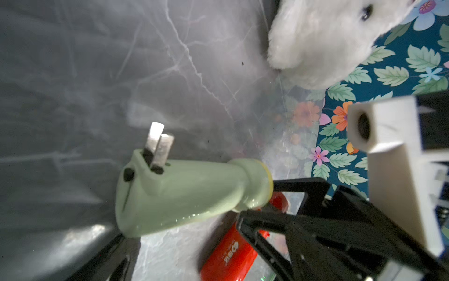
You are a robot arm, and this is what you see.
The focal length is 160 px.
axial distance tip to the white plush bear: 10.5 centimetres
left-right and up-down from the tool axis to the white plush bear: Right by 9.7 centimetres, up by 10.4 centimetres
